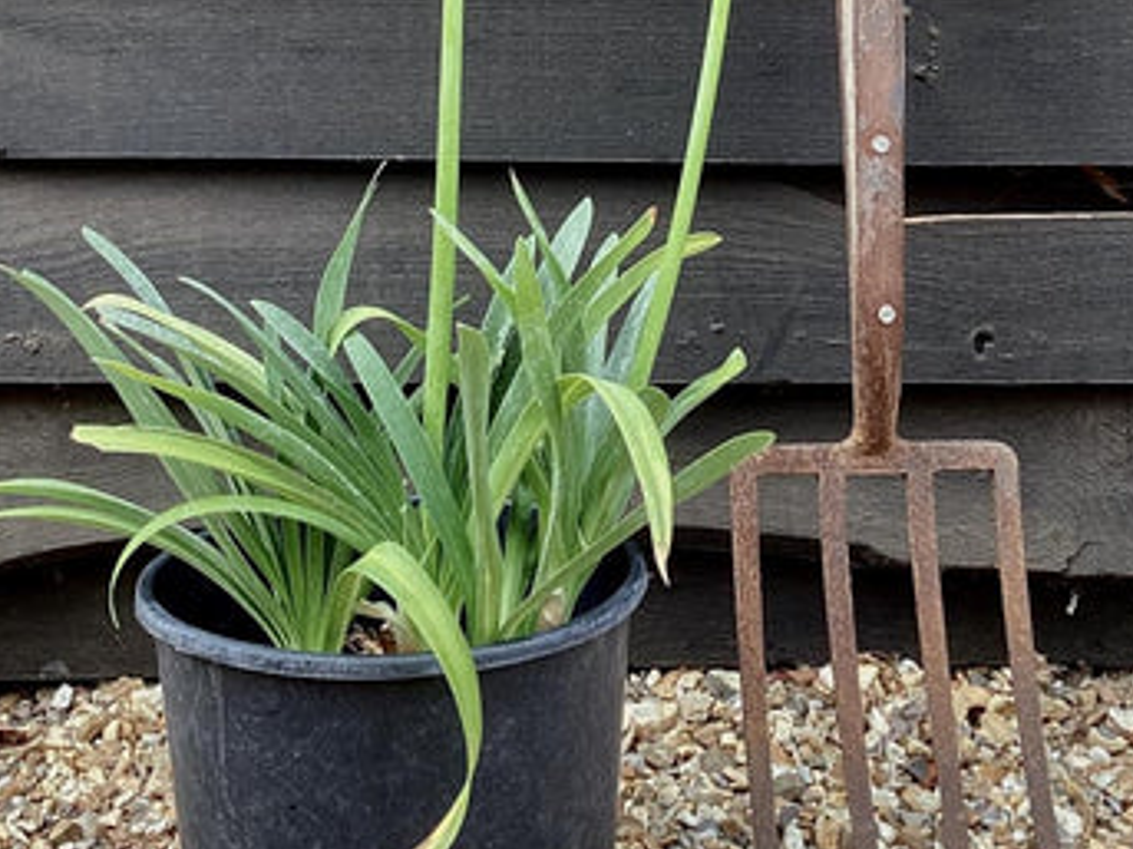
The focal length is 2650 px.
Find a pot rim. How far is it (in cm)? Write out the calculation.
Pixel: (378, 668)
Edge pixels: (153, 635), (642, 596)
Span in pixels = √((642 − 153)² + (635 − 596)²) = 491 px
True span ≈ 28.0 cm
Distance from the camera = focal length × true span ÷ span in pixels = 2650 × 28.0 ÷ 491 = 151.1 cm
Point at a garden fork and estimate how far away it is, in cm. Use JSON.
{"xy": [877, 189], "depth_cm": 171.7}
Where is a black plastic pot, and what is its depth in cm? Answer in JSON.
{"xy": [358, 811], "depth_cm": 149.8}
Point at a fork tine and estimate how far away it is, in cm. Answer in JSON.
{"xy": [754, 665], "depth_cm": 171.7}
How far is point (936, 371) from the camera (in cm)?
197.0
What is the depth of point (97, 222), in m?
1.947
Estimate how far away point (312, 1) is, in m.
1.935
